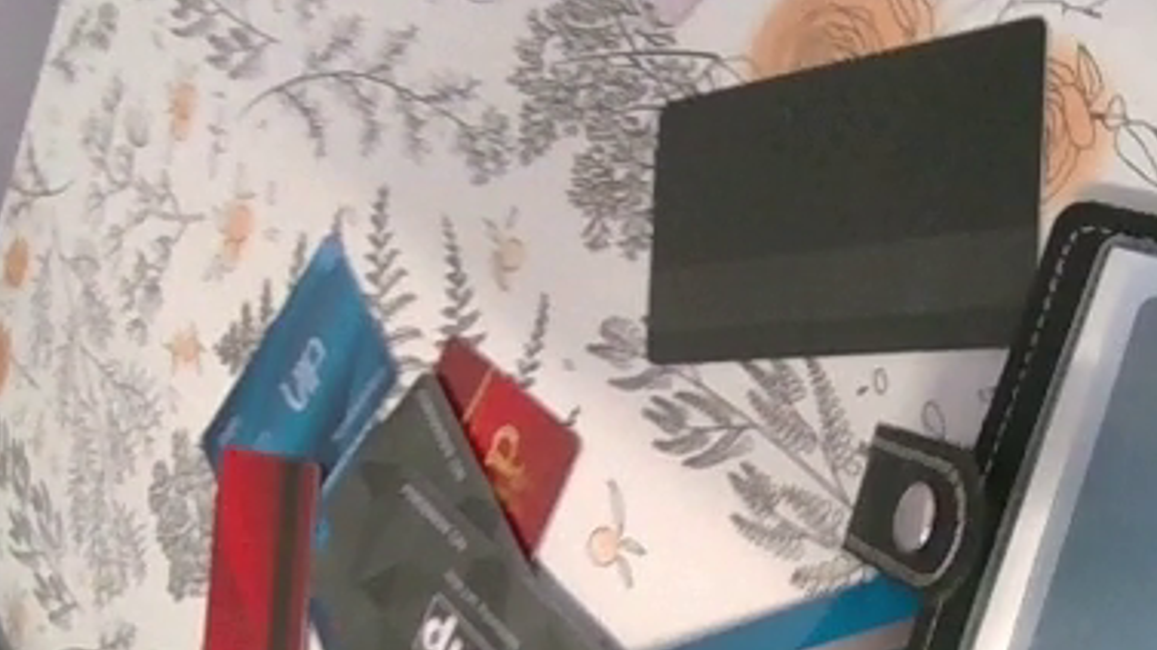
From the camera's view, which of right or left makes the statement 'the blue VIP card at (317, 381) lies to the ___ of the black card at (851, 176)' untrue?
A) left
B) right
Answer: B
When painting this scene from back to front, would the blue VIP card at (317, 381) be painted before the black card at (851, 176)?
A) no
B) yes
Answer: B
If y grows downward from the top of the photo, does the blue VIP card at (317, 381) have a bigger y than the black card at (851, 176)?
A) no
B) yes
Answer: B
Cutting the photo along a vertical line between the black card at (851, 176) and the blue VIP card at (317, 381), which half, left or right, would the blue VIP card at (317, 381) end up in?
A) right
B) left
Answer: B
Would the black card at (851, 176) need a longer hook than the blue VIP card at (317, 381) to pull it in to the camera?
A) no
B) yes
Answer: A
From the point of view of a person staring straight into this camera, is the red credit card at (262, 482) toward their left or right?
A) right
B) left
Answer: A
